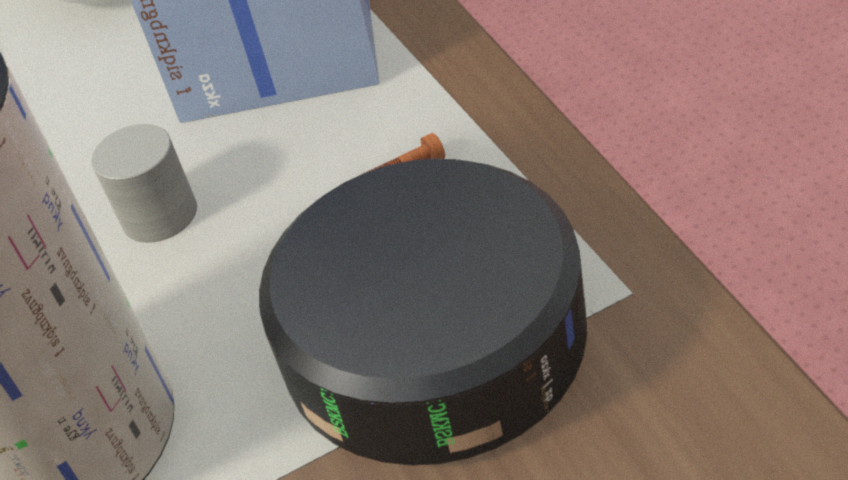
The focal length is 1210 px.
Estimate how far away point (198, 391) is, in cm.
34.1
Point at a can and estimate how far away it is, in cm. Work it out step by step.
Location: (426, 310)
Edge pixels: (277, 361), (580, 261)
Size in the image = sqrt((580 - 277)^2 + (361 - 261)^2) = 319 px
Physical size: about 8.1 cm
Distance = focal length * physical size / size in the image = 1210 * 8.1 / 319 = 30.7 cm
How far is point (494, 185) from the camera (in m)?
0.33
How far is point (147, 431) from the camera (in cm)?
31.4
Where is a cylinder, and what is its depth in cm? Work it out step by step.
Location: (144, 182)
Edge pixels: (120, 129), (171, 236)
Size in the image = sqrt((171 - 120)^2 + (236 - 129)^2) = 119 px
Physical size: about 3.7 cm
Distance = focal length * physical size / size in the image = 1210 * 3.7 / 119 = 37.6 cm
